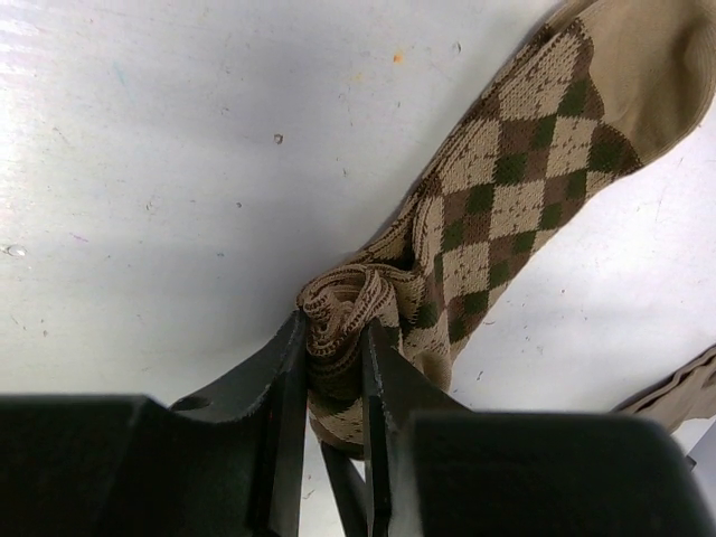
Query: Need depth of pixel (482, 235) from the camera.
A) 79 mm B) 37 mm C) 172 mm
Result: C) 172 mm
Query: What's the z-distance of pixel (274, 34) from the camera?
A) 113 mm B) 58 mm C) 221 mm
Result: A) 113 mm
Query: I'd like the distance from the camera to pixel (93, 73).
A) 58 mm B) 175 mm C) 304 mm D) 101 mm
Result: D) 101 mm
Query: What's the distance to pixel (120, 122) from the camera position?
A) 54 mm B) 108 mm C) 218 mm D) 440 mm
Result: B) 108 mm
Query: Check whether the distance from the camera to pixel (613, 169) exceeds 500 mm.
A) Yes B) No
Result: B) No
